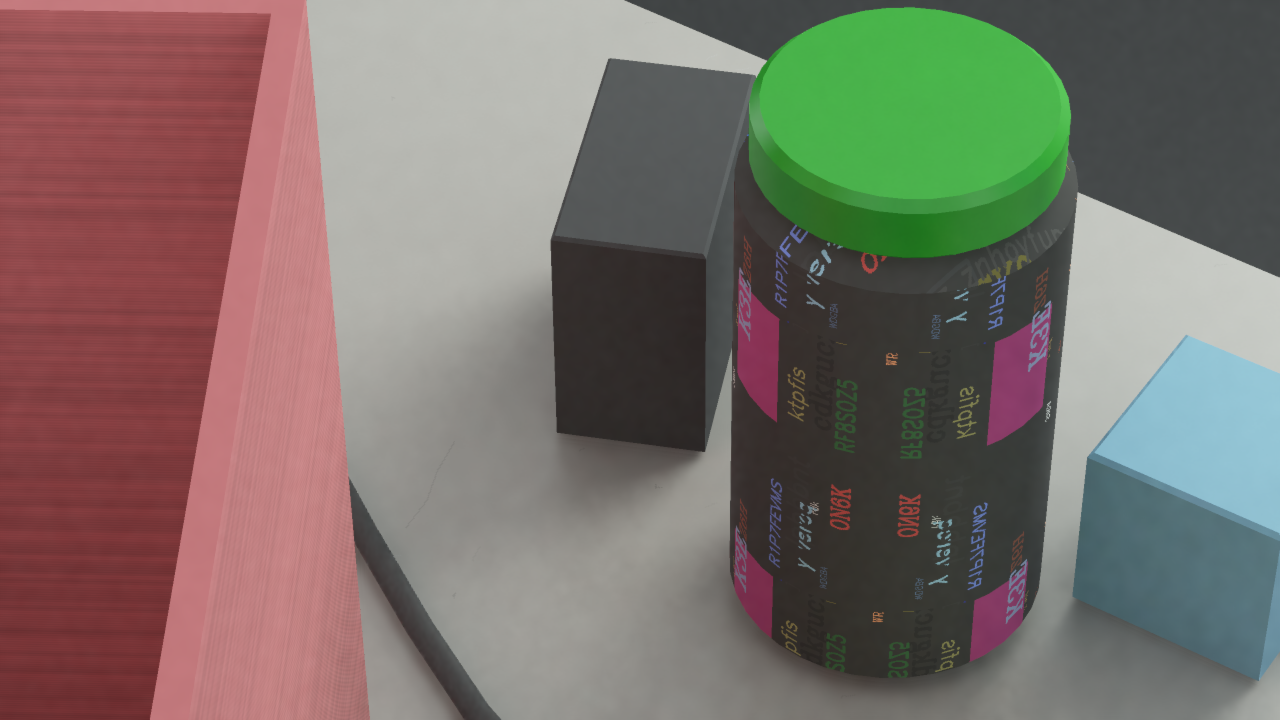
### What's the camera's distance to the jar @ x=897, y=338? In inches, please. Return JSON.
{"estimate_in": 28.2}

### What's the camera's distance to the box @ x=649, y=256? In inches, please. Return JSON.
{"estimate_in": 31.6}

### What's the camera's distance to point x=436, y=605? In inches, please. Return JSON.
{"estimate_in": 31.8}

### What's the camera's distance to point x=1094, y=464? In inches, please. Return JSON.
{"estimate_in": 30.6}

